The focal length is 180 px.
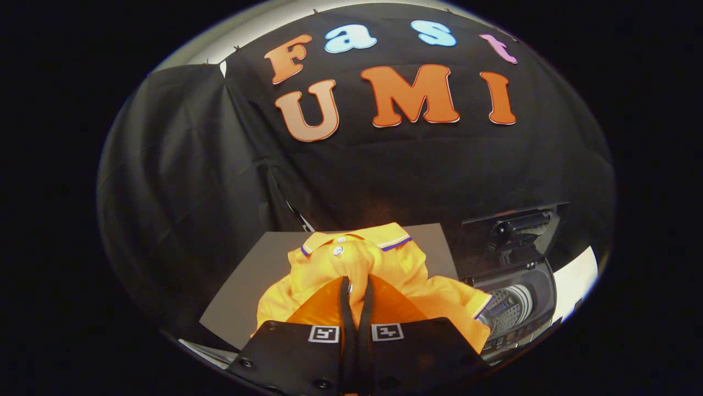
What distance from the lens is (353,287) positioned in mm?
119

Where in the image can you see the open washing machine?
(517, 302)

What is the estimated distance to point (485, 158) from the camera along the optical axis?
0.672 metres

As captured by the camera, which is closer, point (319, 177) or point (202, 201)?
point (202, 201)

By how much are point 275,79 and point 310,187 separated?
74.8 centimetres

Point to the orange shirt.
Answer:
(379,264)

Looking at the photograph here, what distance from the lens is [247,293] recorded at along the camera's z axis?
0.229 m

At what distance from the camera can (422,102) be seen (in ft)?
1.997

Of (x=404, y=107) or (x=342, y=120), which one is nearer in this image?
(x=404, y=107)

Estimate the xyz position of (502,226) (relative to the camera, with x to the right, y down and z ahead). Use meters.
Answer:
(0.313, 0.051, 0.288)

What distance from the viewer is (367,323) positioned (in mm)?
75

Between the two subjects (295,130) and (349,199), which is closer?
(295,130)

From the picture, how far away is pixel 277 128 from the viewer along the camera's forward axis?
32.27 inches

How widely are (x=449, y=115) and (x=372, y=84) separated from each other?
0.366 metres

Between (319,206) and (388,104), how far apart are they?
747 mm

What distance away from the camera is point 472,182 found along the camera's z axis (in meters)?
0.761

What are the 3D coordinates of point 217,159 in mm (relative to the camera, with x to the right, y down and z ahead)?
(-688, -259, 671)

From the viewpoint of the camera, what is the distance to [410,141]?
0.731 meters

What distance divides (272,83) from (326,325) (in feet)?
3.502
